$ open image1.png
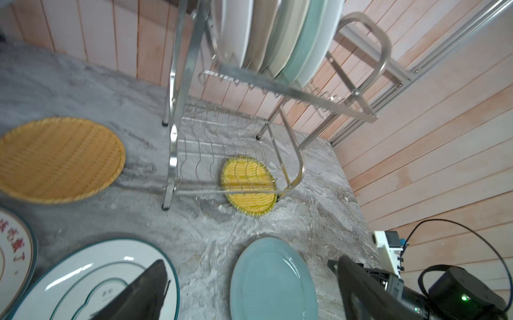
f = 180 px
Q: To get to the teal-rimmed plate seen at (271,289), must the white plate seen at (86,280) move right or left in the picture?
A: right
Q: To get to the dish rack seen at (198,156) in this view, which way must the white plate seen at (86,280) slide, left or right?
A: right
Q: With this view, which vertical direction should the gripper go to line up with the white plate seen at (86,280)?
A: down
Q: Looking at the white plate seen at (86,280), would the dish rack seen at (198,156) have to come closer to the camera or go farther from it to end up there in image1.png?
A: closer
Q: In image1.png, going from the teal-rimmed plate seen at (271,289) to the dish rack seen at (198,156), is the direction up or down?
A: up
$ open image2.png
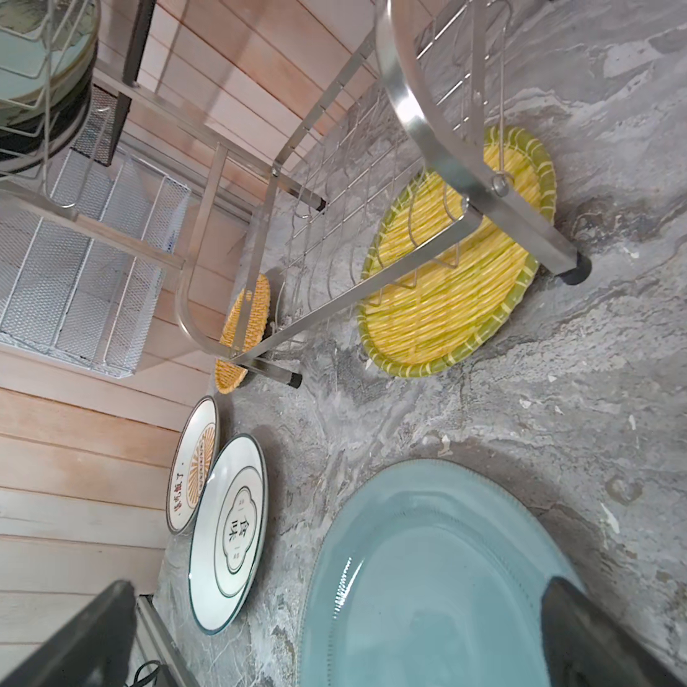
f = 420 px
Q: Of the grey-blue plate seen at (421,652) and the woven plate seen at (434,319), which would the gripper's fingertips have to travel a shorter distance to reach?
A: the grey-blue plate
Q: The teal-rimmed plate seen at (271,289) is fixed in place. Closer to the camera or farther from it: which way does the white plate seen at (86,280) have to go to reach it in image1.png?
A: farther
